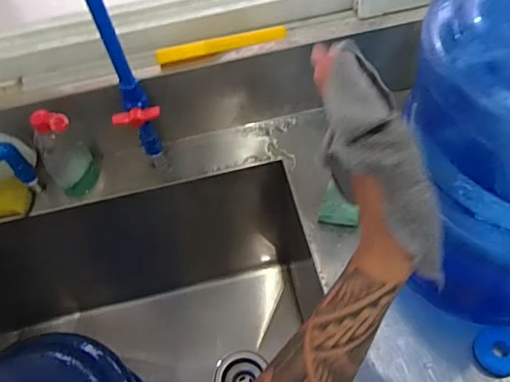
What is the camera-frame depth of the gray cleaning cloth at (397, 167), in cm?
32.0
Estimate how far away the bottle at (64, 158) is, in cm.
74.7
